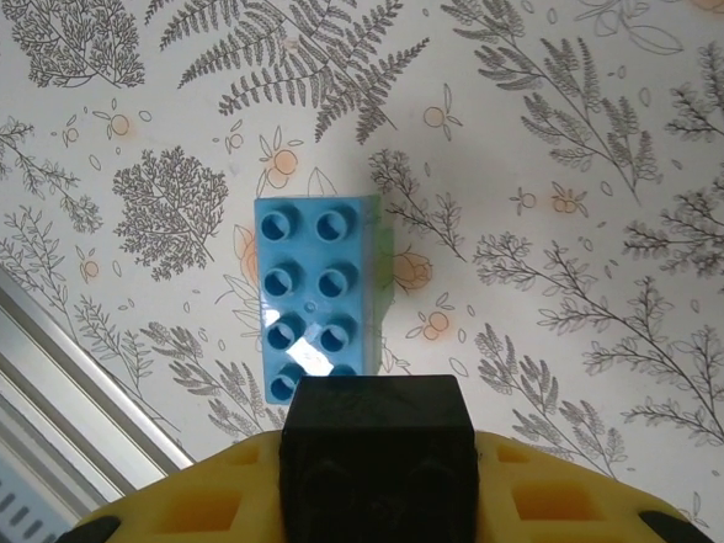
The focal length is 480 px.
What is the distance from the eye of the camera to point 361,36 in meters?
0.198

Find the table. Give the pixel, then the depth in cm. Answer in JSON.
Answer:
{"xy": [590, 164], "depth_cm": 19.1}

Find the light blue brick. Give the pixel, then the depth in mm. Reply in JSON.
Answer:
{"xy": [321, 294], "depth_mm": 135}

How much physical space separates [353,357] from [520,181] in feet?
0.354

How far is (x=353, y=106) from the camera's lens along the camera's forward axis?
0.204m

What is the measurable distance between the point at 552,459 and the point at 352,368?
0.073 m

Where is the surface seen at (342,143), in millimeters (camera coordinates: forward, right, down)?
(208, -8, -55)

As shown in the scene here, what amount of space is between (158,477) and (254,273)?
126 mm

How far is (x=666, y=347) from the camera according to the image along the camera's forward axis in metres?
0.198

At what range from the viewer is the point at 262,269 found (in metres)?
0.140

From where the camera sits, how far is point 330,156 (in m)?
0.209

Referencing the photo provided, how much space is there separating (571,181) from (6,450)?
32.4 centimetres

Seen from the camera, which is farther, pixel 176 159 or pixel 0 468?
pixel 0 468

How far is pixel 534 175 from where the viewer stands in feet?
0.643

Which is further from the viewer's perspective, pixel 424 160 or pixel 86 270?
pixel 86 270

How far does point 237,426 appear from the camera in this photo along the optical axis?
0.242 metres

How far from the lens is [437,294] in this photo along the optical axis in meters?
0.212

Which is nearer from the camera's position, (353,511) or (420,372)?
(353,511)

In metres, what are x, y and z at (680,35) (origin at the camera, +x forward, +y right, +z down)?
(0.178, 0.120, -0.089)
